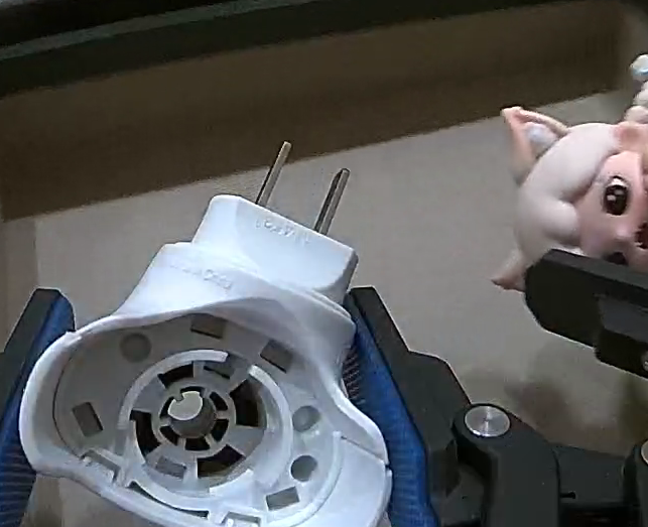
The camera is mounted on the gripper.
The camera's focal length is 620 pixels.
* **more remote of the spot at pixel (359,342) and the spot at pixel (521,435):** the spot at pixel (359,342)
* **camera range to the spot at pixel (7,489):** 7.3cm
* **measured depth of the spot at pixel (606,16):** 24.1cm
* **camera-to-spot at pixel (238,76) distance:** 20.2cm
* **farther object (the spot at pixel (82,500) | the spot at pixel (435,303)):** the spot at pixel (435,303)
* **the spot at pixel (359,342) / the spot at pixel (606,16) distance:** 21.5cm
